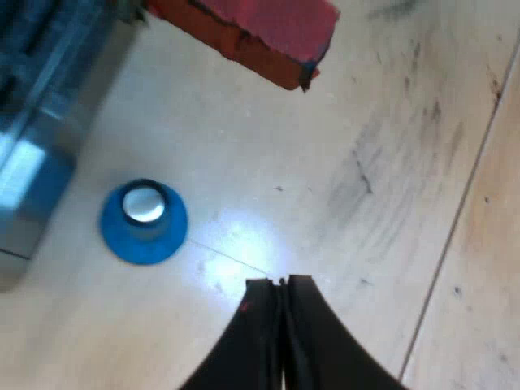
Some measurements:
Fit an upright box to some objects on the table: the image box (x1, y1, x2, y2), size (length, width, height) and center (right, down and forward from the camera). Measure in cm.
blue round disc: [100, 179, 188, 265]; [4.8, 4.2, 6.8]; [-6.3, 1.5, 27.0] cm

